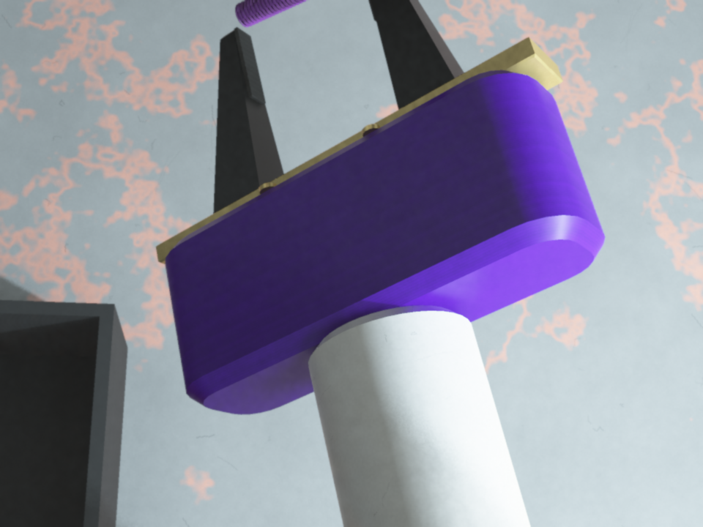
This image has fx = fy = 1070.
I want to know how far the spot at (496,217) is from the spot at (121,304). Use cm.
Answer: 30.3 centimetres
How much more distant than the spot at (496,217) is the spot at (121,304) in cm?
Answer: 26.6 centimetres
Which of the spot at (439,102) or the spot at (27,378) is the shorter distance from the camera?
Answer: the spot at (439,102)
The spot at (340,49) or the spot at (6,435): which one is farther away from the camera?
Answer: the spot at (340,49)
